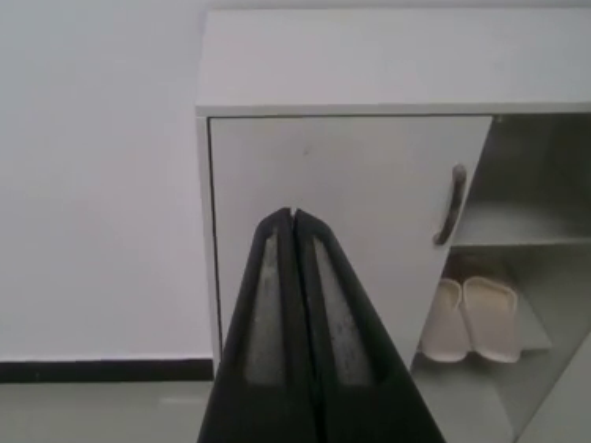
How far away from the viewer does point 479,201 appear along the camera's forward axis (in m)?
0.720

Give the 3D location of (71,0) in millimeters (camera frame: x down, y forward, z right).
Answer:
(-275, 637, -280)

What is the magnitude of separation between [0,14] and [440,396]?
0.931m

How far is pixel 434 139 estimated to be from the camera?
47.5cm

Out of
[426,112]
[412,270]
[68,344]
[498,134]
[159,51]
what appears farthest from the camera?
[68,344]

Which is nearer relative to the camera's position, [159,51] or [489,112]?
[489,112]

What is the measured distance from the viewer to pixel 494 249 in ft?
3.108

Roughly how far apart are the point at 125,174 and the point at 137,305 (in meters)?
0.296

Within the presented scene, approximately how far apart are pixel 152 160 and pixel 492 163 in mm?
511

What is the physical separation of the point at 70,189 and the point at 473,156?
0.599 meters

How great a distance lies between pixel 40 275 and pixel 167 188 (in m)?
0.310

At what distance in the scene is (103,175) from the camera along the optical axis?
2.572ft

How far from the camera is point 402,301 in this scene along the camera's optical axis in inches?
23.75

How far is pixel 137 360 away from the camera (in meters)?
1.055

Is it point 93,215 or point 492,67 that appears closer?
point 492,67

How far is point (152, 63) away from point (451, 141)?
0.419 metres

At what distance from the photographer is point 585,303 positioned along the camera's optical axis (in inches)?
29.25

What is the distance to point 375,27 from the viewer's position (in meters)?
0.610

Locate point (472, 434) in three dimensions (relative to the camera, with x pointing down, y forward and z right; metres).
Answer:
(0.378, 0.925, 0.311)

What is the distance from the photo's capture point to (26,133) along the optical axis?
2.396 feet

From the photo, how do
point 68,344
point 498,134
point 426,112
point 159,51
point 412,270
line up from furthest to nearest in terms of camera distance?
point 68,344, point 498,134, point 159,51, point 412,270, point 426,112

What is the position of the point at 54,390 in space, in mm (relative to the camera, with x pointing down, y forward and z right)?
(365, 1062, -522)

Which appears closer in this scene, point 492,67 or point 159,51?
point 492,67
